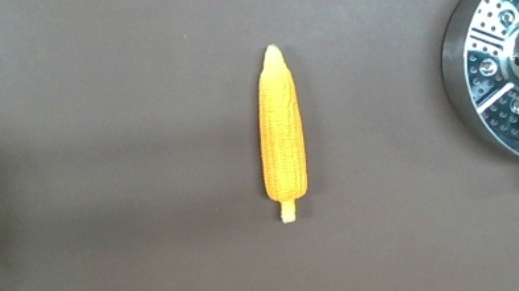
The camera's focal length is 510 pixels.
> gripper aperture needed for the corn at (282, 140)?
I'd estimate 4.7 centimeters.
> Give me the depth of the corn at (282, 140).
57.7 centimeters from the camera.
